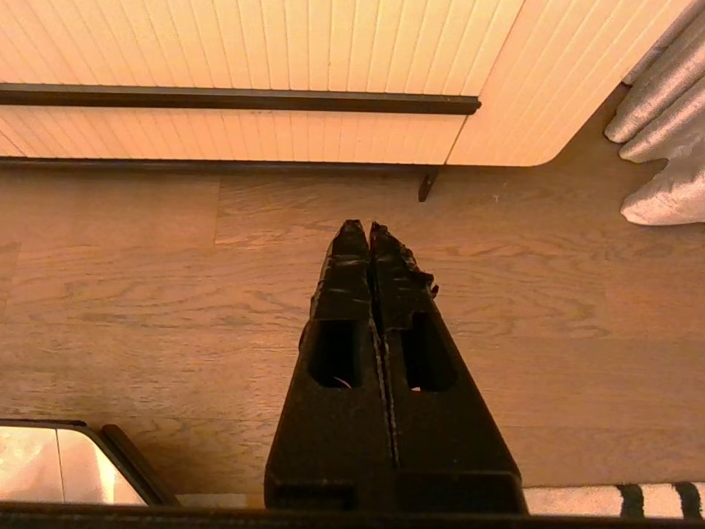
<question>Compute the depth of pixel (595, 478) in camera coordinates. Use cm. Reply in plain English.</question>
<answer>67.4 centimeters, roughly.</answer>
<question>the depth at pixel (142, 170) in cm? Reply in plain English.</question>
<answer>72.3 centimeters or so.</answer>
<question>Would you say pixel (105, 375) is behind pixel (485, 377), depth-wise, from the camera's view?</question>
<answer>No</answer>
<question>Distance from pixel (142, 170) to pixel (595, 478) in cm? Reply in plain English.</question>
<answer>Close to 80.9 centimeters.</answer>
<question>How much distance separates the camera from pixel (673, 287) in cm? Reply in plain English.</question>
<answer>I'd say 79.9 centimeters.</answer>
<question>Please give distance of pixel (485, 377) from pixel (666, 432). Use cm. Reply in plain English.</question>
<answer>Around 27.7 centimeters.</answer>
